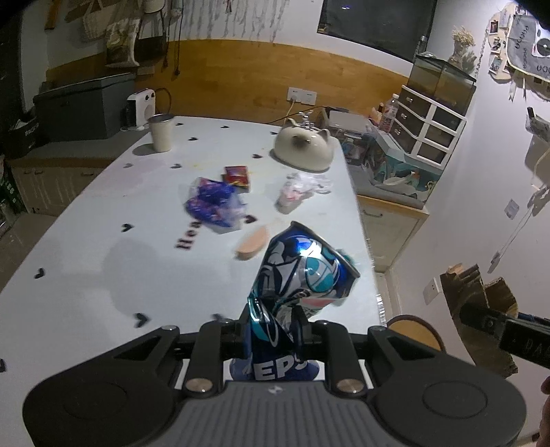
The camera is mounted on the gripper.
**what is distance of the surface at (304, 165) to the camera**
Close to 683 mm.

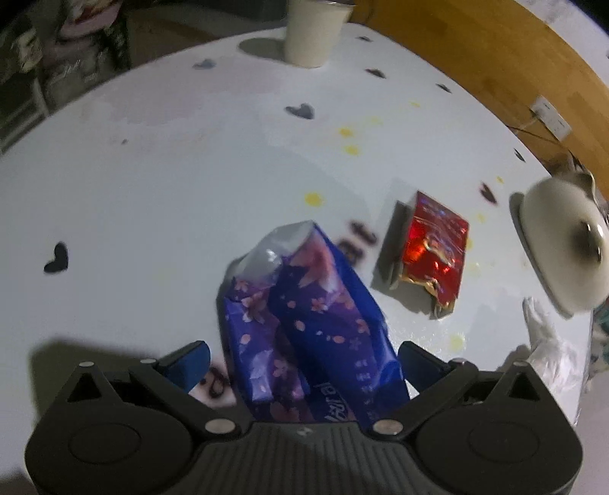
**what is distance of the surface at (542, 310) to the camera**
Close to 233 mm.

